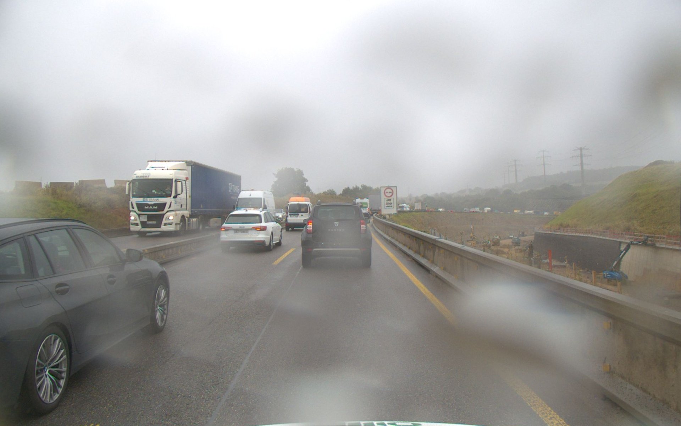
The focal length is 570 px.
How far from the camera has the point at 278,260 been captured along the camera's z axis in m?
16.7

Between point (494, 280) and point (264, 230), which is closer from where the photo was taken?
point (494, 280)

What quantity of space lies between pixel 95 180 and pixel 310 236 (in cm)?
5074

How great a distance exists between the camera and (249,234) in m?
19.3

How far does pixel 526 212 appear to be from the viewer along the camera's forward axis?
7564 mm

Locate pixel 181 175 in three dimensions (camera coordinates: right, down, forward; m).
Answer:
(-9.10, -1.82, 31.68)

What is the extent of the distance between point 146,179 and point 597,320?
97.0 feet

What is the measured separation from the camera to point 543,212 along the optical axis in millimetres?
7406

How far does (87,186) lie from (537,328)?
5579 cm

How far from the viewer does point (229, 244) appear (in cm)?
1929

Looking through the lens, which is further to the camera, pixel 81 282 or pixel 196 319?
pixel 196 319

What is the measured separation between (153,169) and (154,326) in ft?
86.8

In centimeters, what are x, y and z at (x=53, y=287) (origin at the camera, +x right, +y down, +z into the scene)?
(-233, 59, 457)

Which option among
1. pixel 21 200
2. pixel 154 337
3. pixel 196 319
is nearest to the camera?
pixel 154 337

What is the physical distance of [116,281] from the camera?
18.6 ft

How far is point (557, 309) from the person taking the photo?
239 inches

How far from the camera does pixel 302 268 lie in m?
14.0

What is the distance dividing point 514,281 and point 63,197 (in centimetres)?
4439

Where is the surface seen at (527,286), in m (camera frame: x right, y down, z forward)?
(2.32, 0.93, 7.32)

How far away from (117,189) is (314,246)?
51.0 meters

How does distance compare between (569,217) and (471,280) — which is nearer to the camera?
(569,217)

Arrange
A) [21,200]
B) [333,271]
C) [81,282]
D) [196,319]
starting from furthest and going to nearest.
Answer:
[21,200]
[333,271]
[196,319]
[81,282]

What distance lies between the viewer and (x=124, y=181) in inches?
2501
